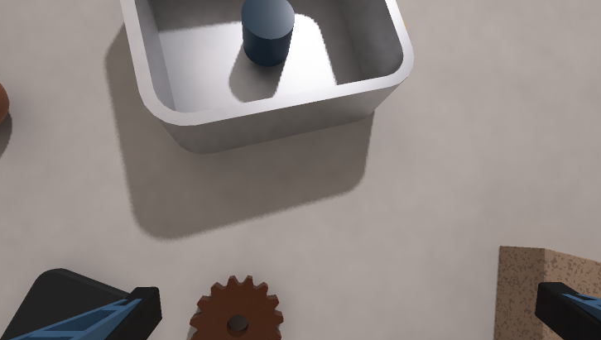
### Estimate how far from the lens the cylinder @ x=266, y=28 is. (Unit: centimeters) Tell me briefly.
In this image, the depth of the cylinder @ x=266, y=28 is roughly 20 centimeters.

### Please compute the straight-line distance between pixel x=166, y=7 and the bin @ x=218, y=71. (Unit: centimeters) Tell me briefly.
The distance separating pixel x=166, y=7 and the bin @ x=218, y=71 is roughly 6 centimeters.

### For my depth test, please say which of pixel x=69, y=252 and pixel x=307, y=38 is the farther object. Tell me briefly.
Out of pixel x=69, y=252 and pixel x=307, y=38, the one further from the camera is pixel x=307, y=38.

